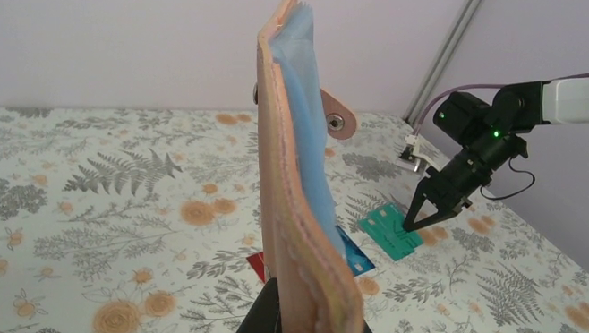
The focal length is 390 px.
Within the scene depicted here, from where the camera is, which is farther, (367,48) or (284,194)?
(367,48)

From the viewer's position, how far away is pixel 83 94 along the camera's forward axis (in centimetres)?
60.9

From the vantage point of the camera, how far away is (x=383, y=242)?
22.92 inches

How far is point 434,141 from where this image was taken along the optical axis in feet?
3.30

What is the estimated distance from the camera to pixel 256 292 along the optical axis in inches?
17.38

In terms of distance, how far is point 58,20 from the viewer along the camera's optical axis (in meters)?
0.53

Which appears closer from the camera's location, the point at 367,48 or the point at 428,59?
the point at 367,48

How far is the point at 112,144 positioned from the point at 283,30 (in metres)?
0.54

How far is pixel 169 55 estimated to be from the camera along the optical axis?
63.7 centimetres

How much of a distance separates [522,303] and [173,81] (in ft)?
2.16

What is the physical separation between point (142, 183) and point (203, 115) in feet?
0.74

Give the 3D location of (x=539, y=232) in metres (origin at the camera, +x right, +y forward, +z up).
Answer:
(0.521, 0.816, -0.140)

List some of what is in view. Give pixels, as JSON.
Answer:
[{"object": "card holder", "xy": [303, 205]}]

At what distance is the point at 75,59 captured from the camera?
1.874ft

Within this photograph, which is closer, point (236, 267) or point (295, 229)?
point (295, 229)

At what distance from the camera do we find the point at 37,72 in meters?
0.56

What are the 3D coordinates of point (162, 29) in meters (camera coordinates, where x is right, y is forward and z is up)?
(-0.208, 0.604, 0.216)

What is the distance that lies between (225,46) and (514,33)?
0.63 meters
